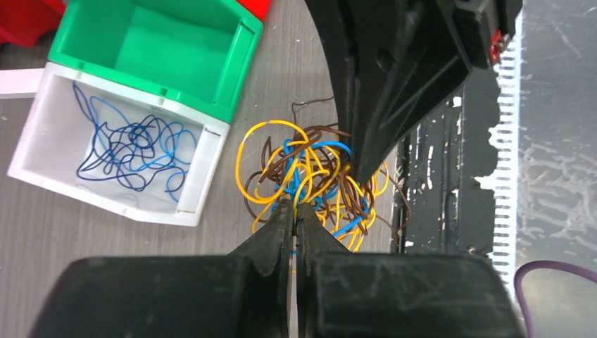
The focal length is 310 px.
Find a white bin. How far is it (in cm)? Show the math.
Pixel: (56, 140)
Edges: (99, 206), (139, 91)
Span in pixels = √((139 - 99)² + (206 - 91)²) = 122 px
Actual span ≈ 11.8 cm
Distance = focal length × actual span / span in pixels = 310 × 11.8 / 122 = 30.0 cm
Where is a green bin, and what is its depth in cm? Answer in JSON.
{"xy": [170, 47], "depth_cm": 37.3}
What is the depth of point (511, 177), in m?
0.350
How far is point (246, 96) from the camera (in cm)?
37.0
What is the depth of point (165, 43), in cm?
37.3
